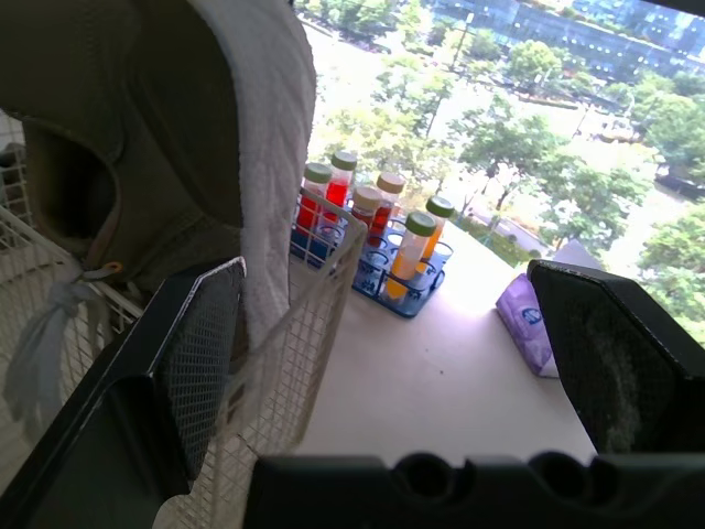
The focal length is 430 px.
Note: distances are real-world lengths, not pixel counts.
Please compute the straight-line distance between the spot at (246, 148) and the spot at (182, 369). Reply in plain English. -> I get 11.9 cm.
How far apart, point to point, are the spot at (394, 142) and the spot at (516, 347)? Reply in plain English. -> Just about 60.0 cm.
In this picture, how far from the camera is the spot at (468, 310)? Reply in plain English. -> I'd say 56.2 cm.
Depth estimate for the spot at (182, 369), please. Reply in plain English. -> Somewhere near 6.6 cm.
